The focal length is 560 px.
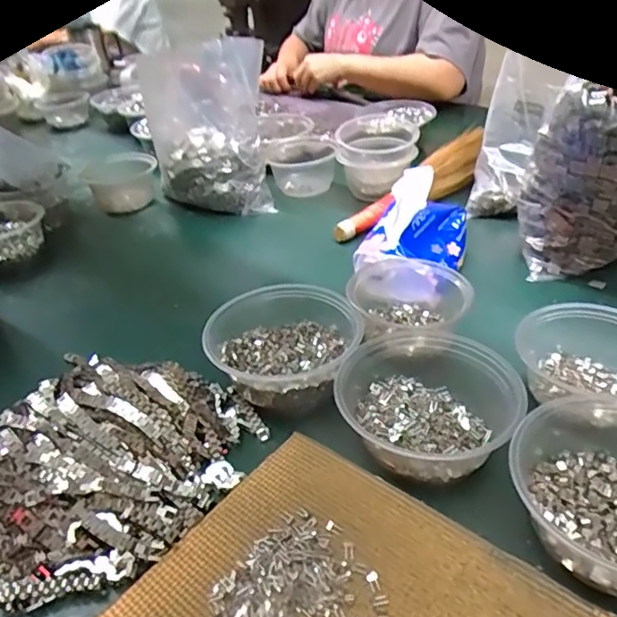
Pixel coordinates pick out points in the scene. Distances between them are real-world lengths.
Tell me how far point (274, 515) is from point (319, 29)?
1223 mm

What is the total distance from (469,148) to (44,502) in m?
0.675

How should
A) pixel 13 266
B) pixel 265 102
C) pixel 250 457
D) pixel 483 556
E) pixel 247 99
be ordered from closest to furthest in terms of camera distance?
pixel 483 556
pixel 250 457
pixel 13 266
pixel 247 99
pixel 265 102

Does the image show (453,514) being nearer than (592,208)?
Yes

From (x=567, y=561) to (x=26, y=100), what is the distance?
1.209 meters

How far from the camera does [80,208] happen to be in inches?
30.46

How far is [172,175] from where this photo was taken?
772mm

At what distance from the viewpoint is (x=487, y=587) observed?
13.52 inches

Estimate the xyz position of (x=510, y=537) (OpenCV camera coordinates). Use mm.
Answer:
(138, 157, 385)

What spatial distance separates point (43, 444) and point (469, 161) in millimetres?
638

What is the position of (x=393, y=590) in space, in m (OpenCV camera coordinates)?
(0.052, 0.173, 0.345)

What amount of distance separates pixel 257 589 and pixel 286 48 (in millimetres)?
1231

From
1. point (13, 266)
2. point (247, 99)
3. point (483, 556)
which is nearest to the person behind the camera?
point (483, 556)

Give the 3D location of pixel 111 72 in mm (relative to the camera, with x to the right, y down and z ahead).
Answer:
(-444, -530, 1265)

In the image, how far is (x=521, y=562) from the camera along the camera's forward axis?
13.95 inches

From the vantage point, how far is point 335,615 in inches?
13.08

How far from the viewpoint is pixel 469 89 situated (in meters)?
1.127

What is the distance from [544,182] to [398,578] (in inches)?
17.28

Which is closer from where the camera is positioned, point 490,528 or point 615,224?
point 490,528

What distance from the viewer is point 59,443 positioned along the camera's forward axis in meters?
0.405

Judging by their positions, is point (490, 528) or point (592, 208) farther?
point (592, 208)

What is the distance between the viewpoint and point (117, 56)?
51.45 inches

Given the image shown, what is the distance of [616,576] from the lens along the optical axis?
1.063ft
